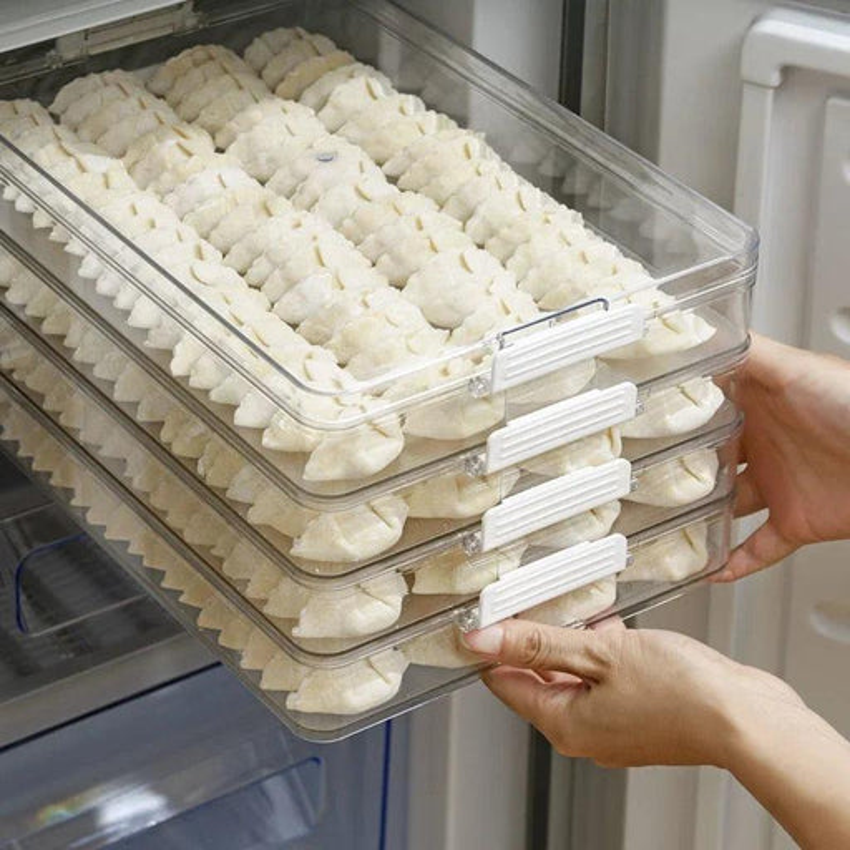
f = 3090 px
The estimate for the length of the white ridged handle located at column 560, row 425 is 0.08 meters.
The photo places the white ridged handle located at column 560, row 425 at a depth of 1.48 meters.
